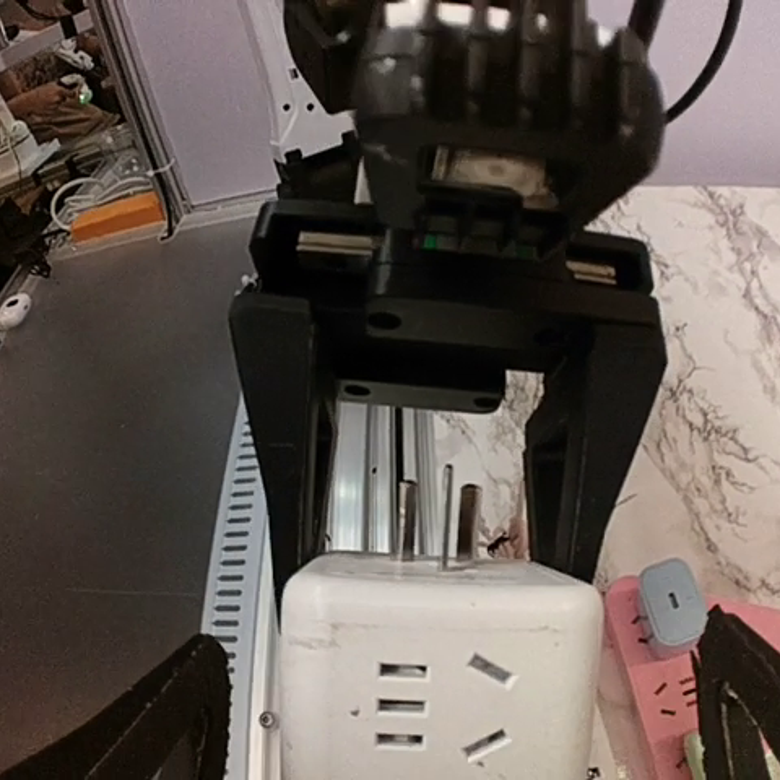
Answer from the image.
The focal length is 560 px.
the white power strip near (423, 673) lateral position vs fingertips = left 0.005 m
